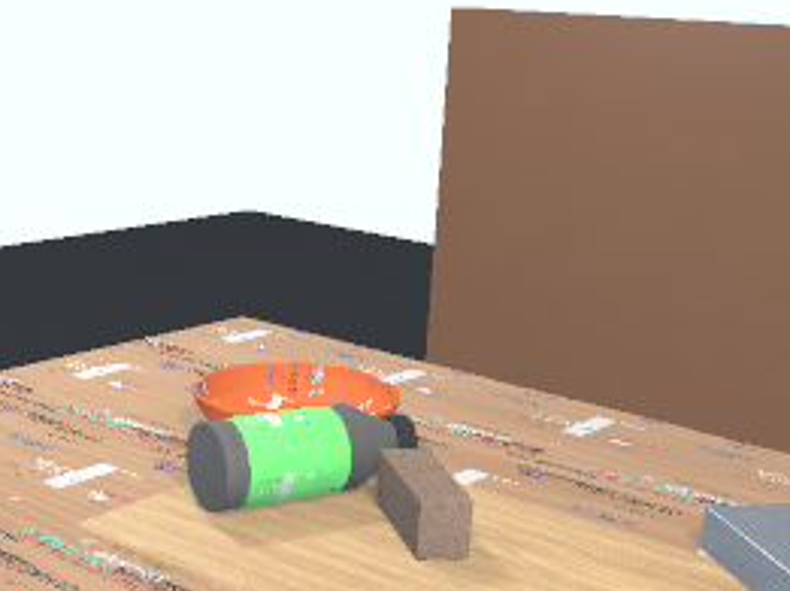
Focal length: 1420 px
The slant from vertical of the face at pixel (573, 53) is 0°.
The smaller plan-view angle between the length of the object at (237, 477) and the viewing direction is 55°.
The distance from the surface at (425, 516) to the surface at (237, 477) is 4.3 in.
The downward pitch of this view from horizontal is 13°.
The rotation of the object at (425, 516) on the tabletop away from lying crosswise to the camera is 74°.
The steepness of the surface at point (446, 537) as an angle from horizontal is 90°.
